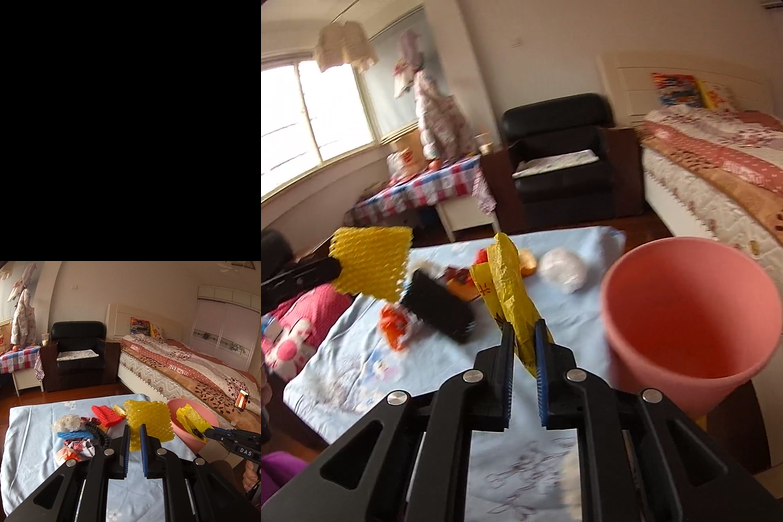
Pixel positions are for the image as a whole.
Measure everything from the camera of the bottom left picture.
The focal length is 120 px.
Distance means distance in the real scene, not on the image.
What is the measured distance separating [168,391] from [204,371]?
12.18 inches

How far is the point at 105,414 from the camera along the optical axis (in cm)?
35.4

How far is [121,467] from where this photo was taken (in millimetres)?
69

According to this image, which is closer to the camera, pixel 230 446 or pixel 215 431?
pixel 230 446

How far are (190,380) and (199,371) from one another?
0.094m

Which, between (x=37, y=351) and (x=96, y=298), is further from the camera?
(x=96, y=298)

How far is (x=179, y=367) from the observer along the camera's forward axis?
85.2cm

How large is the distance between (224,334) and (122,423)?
3072 mm

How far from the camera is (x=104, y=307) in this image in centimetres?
163.3

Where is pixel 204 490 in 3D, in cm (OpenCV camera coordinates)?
(3.9, 5.2, 4.1)

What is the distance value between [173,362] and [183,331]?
234.5cm

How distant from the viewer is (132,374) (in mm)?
1319

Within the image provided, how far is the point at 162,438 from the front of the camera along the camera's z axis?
0.133 m

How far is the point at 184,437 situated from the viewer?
0.321 metres

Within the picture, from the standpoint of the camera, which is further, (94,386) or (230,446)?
(94,386)

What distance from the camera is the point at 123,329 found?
1.849 m

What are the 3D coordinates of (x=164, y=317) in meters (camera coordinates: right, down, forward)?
(0.679, -1.512, 2.147)

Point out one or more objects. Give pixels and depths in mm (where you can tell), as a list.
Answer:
- tabletop (36,462)
- pink bin (184,435): 318 mm
